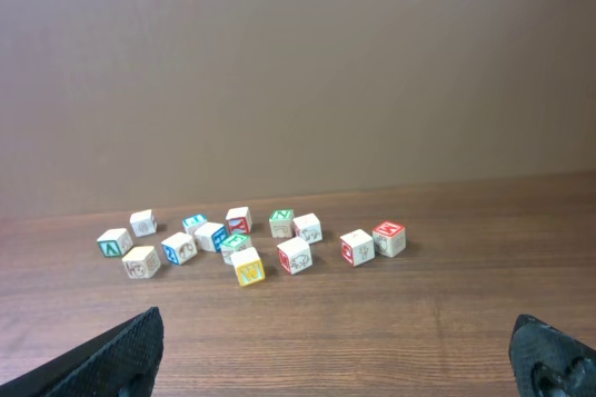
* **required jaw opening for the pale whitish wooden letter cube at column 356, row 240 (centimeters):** 3.8
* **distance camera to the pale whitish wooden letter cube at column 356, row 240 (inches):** 17.1
